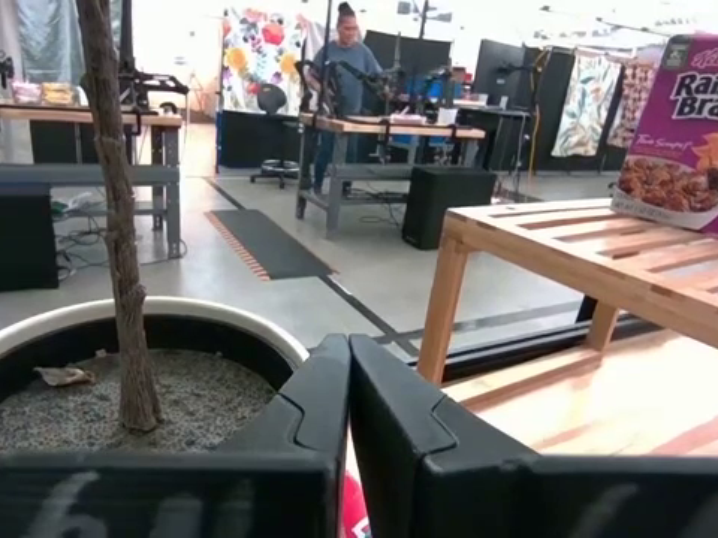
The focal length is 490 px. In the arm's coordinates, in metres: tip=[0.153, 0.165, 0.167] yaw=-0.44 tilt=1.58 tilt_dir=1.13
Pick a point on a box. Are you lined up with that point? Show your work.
Box: pixel (712, 117)
Going straight down, the gripper lands: below the image
Offset right in the image ~ 0.248 m
Offset up in the image ~ 0.233 m
Image right, in the arm's axes = (cos(yaw), sin(yaw)) = (cos(-0.44), sin(-0.44)) = (0.905, -0.426)
Image up, in the arm's axes = (-sin(yaw), cos(yaw)) = (0.426, 0.905)
Move = offset right * image right + offset up * image up = 0.248 * (0.905, -0.426) + 0.233 * (0.426, 0.905) = (0.324, 0.105) m
New position = tip + move = (0.153, 0.165) + (0.324, 0.105) = (0.477, 0.270) m
Distance to move = sqrt(0.324**2 + 0.105**2) = 0.341 m
Lined up (within 0.02 m)? 0.341 >= 0.02, so no
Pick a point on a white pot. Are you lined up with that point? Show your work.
White pot: pixel (71, 316)
Going straight down, the gripper lands: below the image
Offset right in the image ~ -0.149 m
Offset up in the image ~ 0.169 m
Image right, in the arm's axes = (cos(yaw), sin(yaw)) = (cos(-0.44), sin(-0.44)) = (0.905, -0.426)
Image up, in the arm's axes = (-sin(yaw), cos(yaw)) = (0.426, 0.905)
Move = offset right * image right + offset up * image up = -0.149 * (0.905, -0.426) + 0.169 * (0.426, 0.905) = (-0.063, 0.216) m
New position = tip + move = (0.153, 0.165) + (-0.063, 0.216) = (0.090, 0.381) m
Distance to move = sqrt((-0.063)**2 + 0.216**2) = 0.225 m
Lined up (within 0.02 m)? 0.225 >= 0.02, so no
